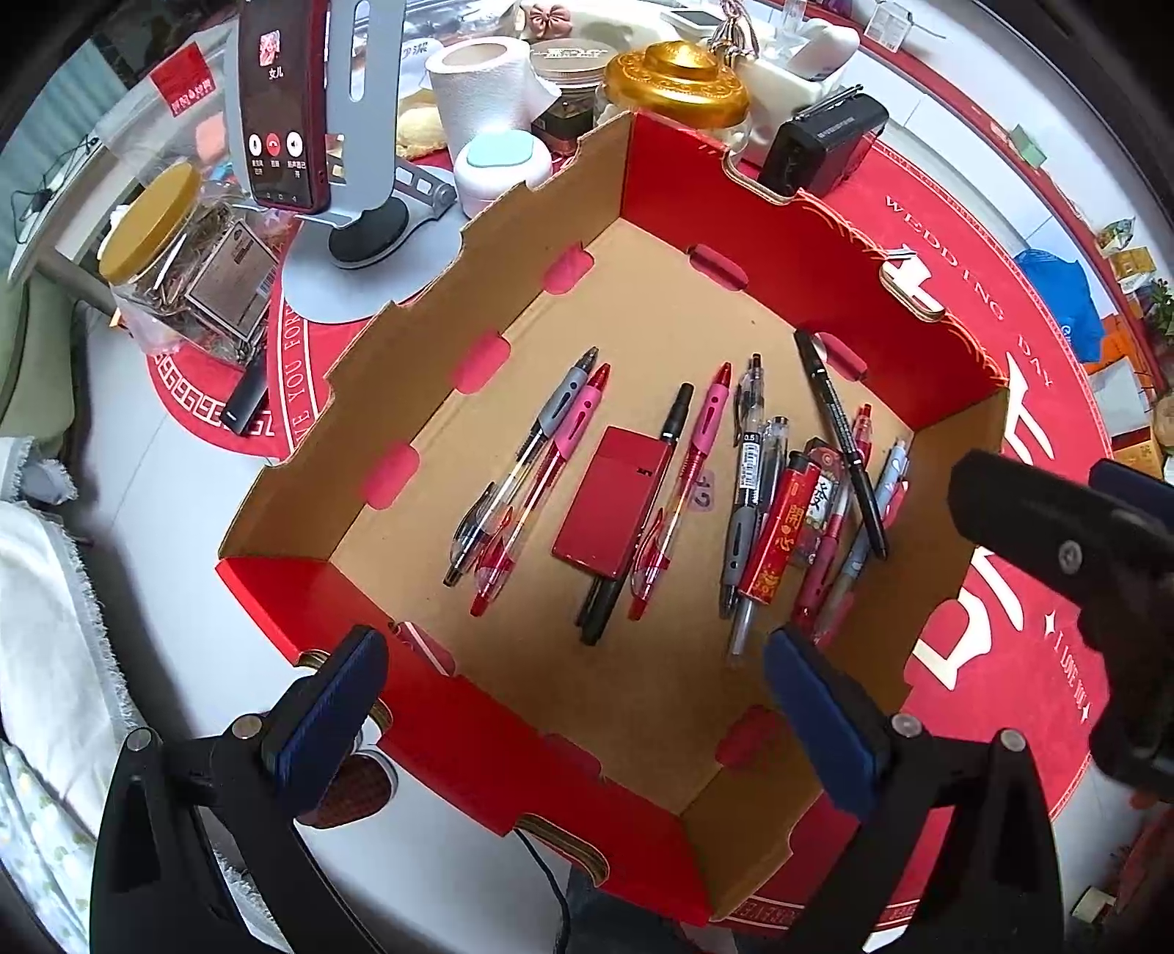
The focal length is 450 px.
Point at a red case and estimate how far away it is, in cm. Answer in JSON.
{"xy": [617, 492], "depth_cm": 20.8}
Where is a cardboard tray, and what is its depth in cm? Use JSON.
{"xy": [593, 750], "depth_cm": 20.5}
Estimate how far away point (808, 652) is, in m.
0.09
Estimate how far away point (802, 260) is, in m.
0.19
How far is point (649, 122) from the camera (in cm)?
16.8
